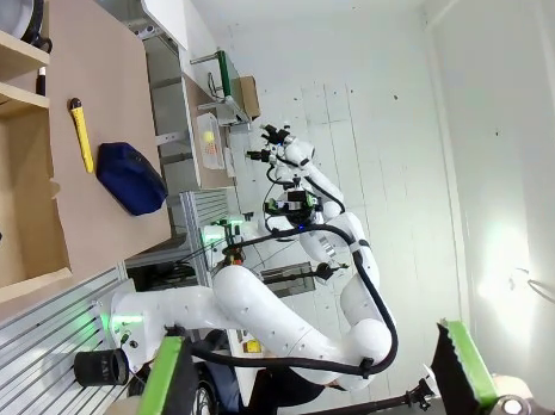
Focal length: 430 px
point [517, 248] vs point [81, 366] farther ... Point [517, 248].
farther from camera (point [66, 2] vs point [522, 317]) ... Point [522, 317].
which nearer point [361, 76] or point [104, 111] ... Point [104, 111].
